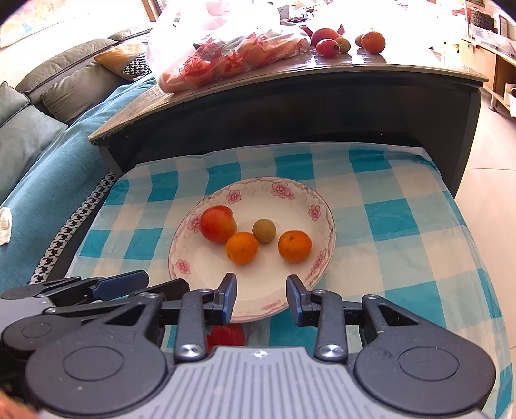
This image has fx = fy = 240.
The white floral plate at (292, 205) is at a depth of 11 inches.
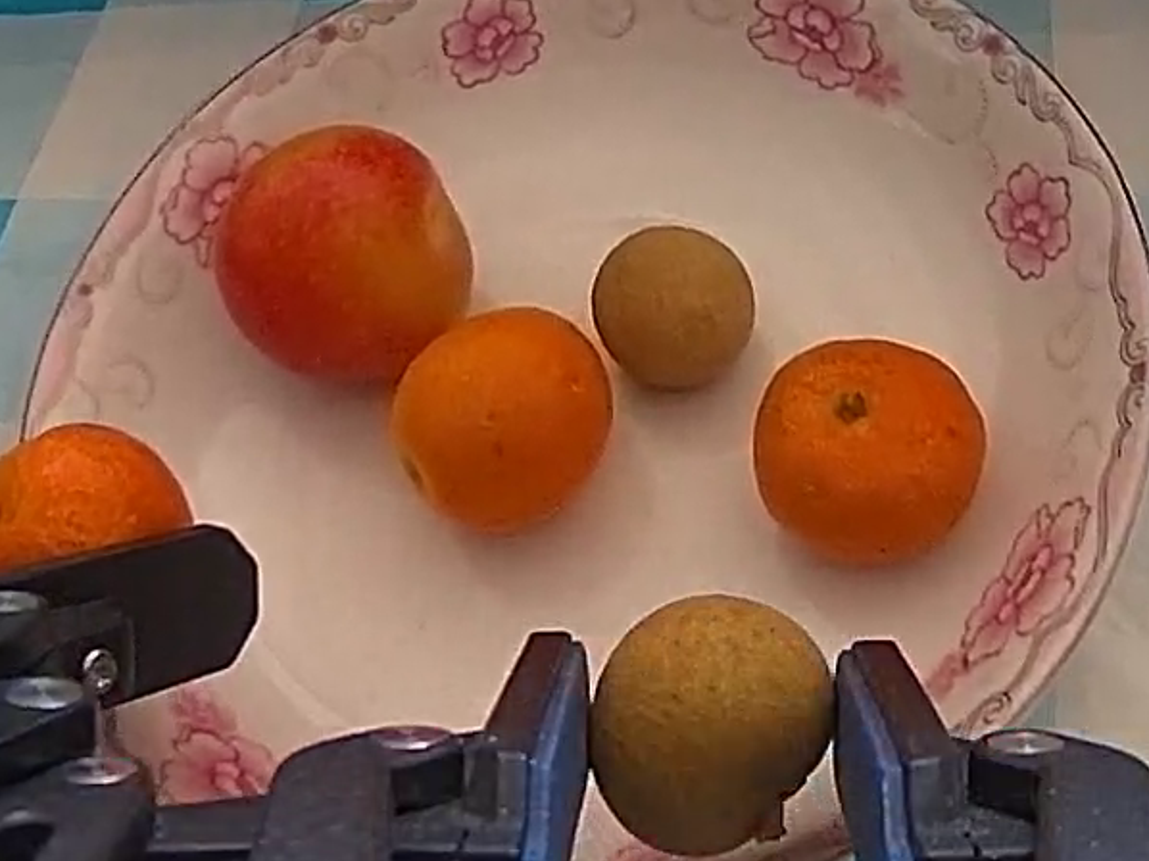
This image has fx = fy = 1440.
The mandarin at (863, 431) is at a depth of 8 inches.
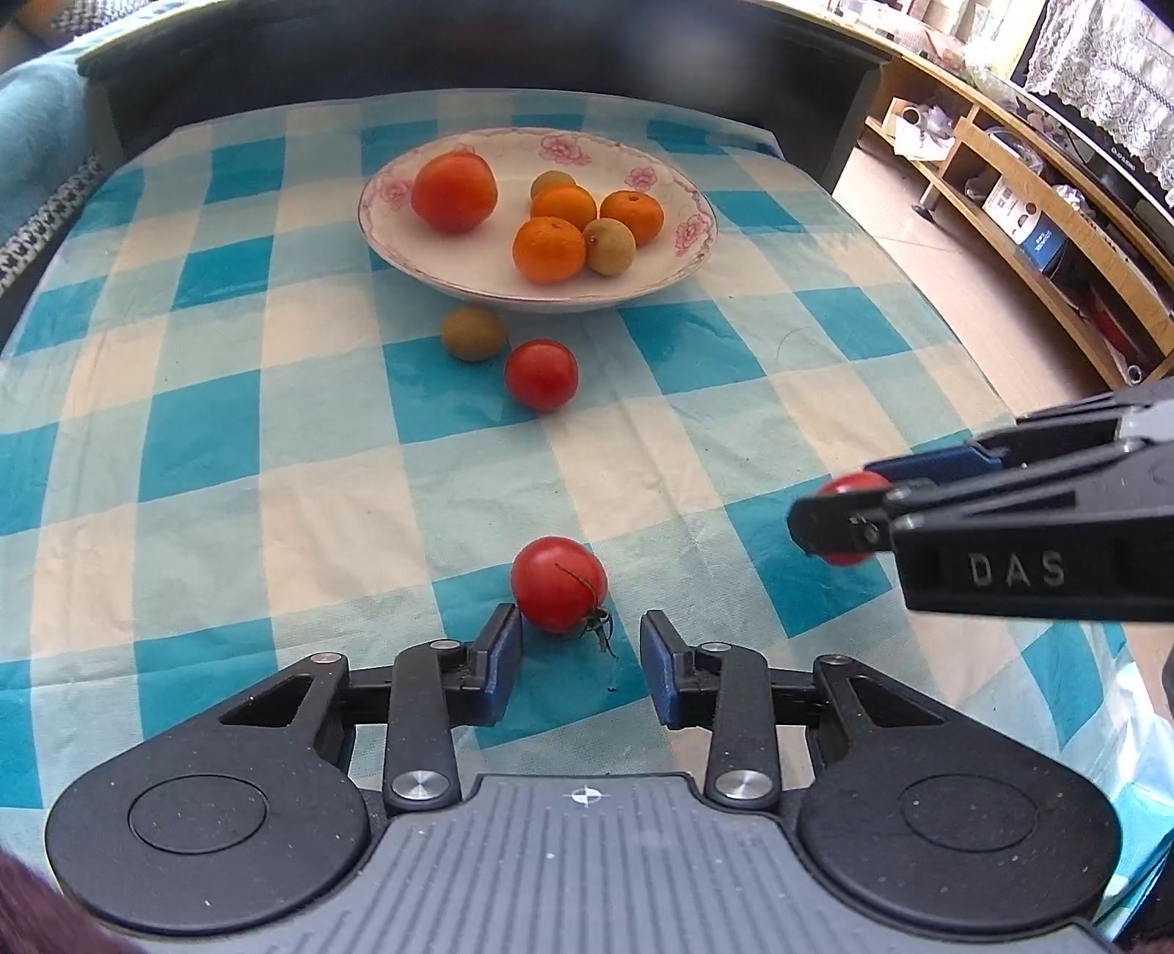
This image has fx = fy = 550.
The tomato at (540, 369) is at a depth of 8 inches.
